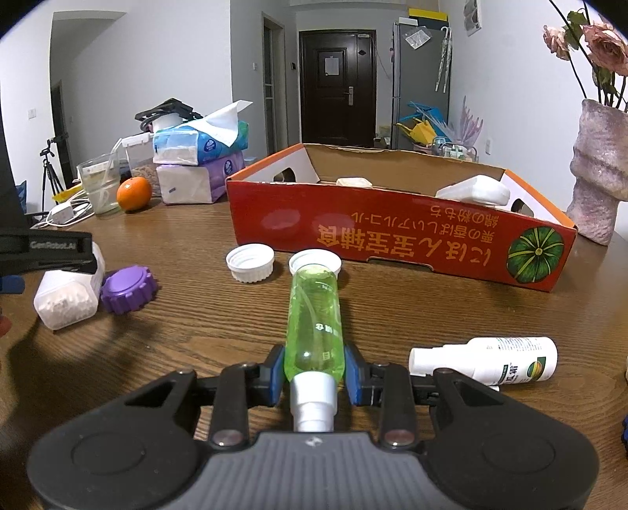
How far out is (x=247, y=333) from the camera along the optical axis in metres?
0.192

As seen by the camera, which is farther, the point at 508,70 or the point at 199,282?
the point at 508,70

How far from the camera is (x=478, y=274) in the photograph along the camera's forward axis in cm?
23.0

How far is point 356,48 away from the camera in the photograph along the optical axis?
3.274 metres

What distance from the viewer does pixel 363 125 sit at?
157.15 inches

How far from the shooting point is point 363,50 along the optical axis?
3.265m

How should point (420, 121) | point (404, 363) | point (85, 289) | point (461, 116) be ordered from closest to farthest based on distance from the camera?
point (404, 363)
point (85, 289)
point (461, 116)
point (420, 121)

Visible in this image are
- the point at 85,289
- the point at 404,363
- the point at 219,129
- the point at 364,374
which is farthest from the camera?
the point at 219,129

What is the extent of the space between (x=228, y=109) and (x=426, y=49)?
2.743 m

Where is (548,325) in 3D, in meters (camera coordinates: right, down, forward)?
(0.192, 0.035, 0.182)

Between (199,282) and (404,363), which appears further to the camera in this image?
(199,282)

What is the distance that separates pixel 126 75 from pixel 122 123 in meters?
0.582

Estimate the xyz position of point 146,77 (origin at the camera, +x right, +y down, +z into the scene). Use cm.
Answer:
(-171.0, -210.5, 204.7)

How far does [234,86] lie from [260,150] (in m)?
0.924

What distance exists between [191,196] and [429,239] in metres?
0.344

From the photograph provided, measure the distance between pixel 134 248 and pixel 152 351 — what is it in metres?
0.190

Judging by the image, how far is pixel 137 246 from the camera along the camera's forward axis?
0.306 metres

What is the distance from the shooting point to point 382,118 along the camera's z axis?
3.874m

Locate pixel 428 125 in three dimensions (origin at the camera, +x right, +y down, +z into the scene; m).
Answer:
(0.950, -1.325, 2.066)

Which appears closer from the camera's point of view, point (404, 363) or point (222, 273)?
point (404, 363)

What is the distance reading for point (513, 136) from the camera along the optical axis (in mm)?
1047

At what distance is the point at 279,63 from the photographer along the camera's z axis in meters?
3.073

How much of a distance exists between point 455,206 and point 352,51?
15.197 feet
